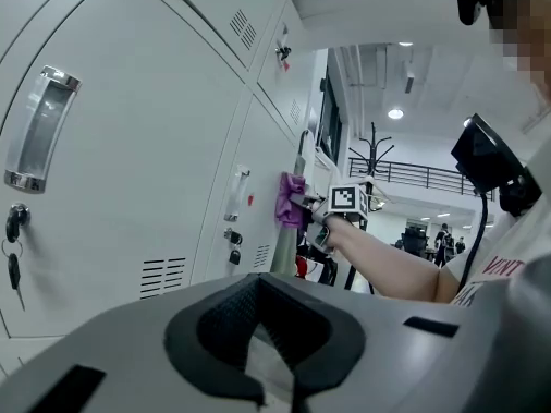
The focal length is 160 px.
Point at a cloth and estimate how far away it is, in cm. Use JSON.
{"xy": [290, 213], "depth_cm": 45.2}
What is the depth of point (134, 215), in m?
0.16
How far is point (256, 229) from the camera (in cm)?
40.2
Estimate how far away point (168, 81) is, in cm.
16.4
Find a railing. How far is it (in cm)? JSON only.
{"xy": [395, 172], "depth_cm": 505.8}
